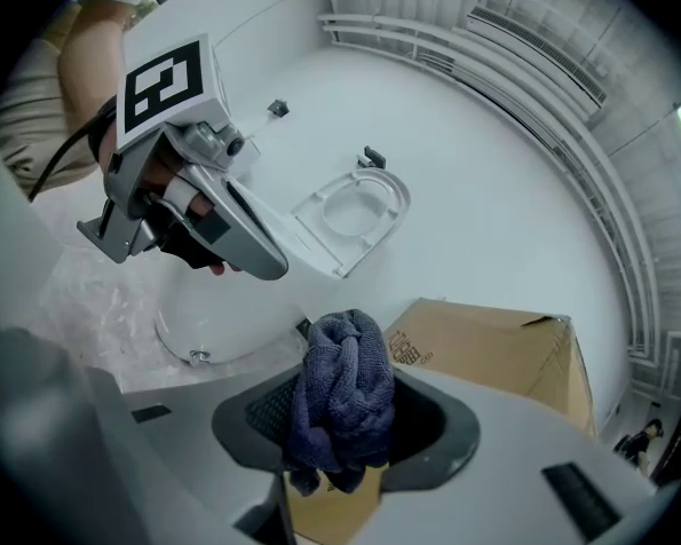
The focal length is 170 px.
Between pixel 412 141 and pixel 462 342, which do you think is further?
pixel 412 141

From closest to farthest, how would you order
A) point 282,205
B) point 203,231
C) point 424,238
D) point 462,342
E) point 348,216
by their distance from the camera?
1. point 203,231
2. point 462,342
3. point 348,216
4. point 424,238
5. point 282,205

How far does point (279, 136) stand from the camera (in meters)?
1.166

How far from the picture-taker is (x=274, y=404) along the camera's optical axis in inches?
2.43

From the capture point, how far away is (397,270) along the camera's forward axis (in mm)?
923

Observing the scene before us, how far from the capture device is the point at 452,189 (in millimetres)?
907

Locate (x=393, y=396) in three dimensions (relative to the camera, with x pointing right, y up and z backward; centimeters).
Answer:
(2.6, -6.1, -7.1)

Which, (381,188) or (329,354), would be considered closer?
(329,354)

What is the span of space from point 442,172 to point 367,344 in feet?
4.128

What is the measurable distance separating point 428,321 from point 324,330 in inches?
20.32

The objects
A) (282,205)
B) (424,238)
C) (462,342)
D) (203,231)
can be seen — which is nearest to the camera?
(203,231)

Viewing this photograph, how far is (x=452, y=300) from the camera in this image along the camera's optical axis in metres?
0.853

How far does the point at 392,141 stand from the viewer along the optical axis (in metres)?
1.005

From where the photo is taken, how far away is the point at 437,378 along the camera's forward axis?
66mm

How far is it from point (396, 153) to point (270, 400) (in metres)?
1.322

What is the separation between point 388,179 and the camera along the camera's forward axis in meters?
0.745

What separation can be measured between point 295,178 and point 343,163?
1.123 feet

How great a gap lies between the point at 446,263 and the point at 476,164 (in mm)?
786

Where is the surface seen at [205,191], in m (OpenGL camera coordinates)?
(-0.081, 0.048, -0.083)

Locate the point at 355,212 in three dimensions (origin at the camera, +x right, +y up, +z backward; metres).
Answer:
(0.068, 0.280, -0.774)

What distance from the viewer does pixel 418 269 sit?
0.905 meters

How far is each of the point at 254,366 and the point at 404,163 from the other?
1348mm

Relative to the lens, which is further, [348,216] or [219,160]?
[348,216]
